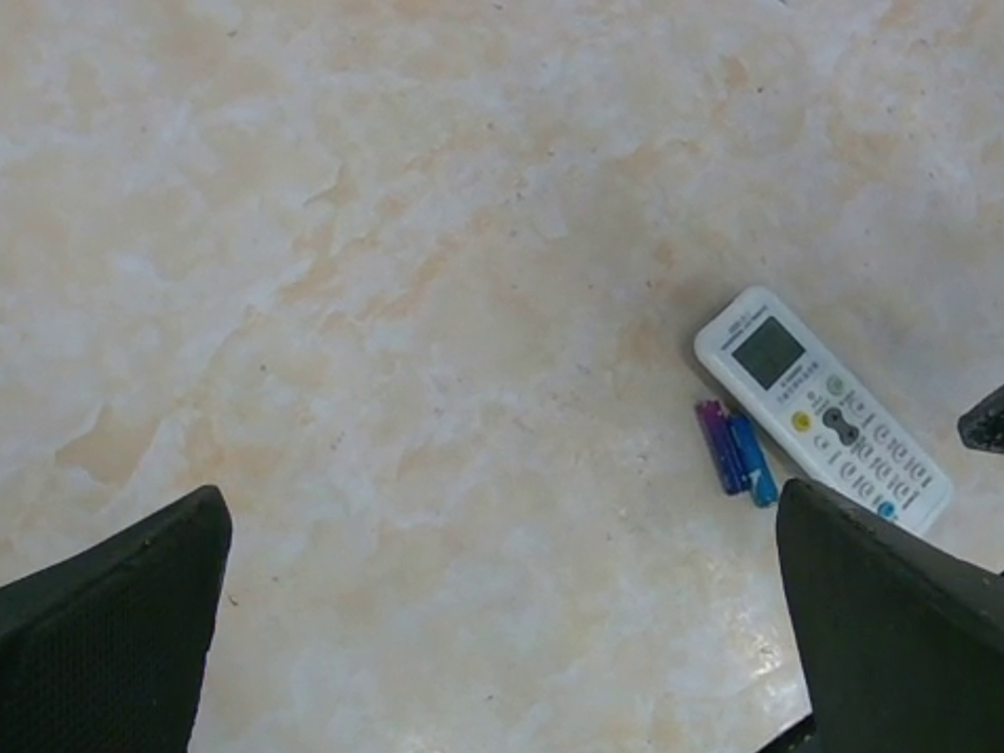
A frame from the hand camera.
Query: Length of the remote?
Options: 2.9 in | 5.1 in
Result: 5.1 in
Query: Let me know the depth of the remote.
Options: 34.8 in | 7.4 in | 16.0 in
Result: 16.0 in
